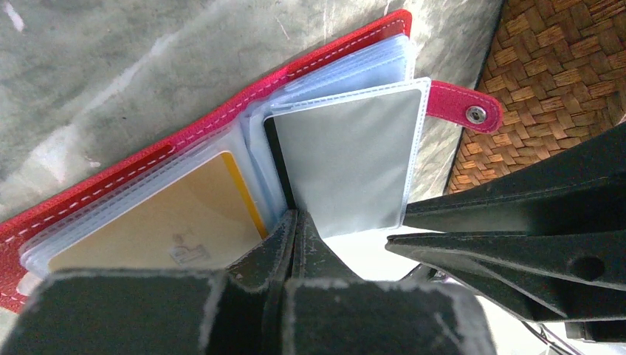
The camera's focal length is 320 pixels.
<question>For the tan-orange card seen at <194, 227> to come early in a sideways sweep across the picture, which side should the sweep start on, left or right?</question>
<answer>left</answer>
<question>To push the wallet seen at <215, 180> off the nearer of the photo's left and right edges, which side of it do I poke, left or right?</question>
<answer>right</answer>
<question>For the part of the woven basket seen at <555, 70> to be kept by the crop, which half of the frame should be trimmed off, right or left?</question>
<answer>left</answer>
